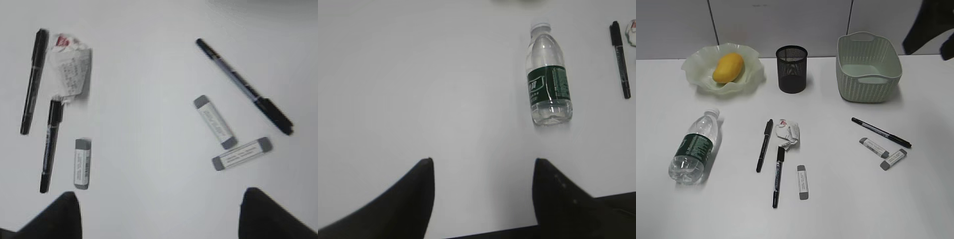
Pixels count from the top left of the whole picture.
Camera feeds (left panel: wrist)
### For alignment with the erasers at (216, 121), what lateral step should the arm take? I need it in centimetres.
right by 6.4

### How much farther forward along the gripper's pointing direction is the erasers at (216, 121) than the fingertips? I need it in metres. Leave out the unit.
0.228

